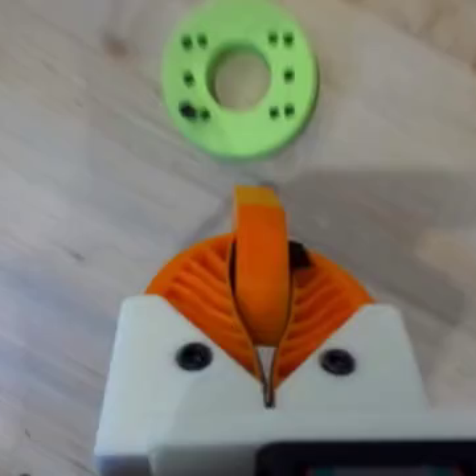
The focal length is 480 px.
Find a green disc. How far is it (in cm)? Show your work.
Position in the image: (233, 25)
Edge pixels: (163, 80), (317, 80)
Apparent size = 317 - 163 = 154 px
Physical size ≈ 8.8 cm
Distance from the camera = focal length * physical size / apparent size = 480 * 8.8 / 154 = 27.4 cm
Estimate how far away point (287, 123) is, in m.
0.274
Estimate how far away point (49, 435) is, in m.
0.321
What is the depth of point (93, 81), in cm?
29.6
